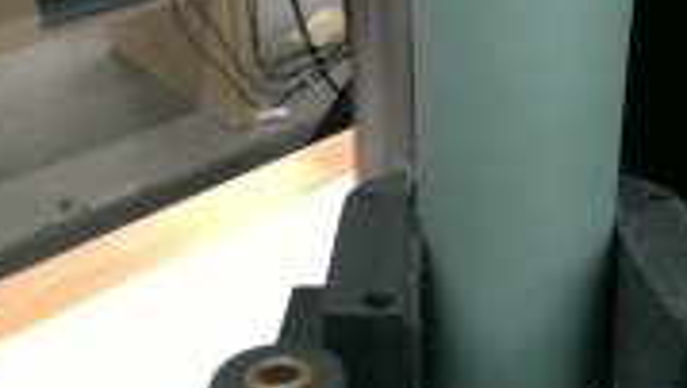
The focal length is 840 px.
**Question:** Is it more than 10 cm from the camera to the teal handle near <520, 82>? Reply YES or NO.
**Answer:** NO.

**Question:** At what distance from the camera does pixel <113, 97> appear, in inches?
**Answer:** About 81.0 in.

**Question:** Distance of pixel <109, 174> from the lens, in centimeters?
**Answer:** About 178.7 cm.

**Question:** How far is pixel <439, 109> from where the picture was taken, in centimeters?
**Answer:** Depth: 8.8 cm.

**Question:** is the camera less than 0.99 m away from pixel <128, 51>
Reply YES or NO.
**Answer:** NO.

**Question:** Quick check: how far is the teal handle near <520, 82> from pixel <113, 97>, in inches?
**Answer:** Roughly 81.4 in in a straight line.

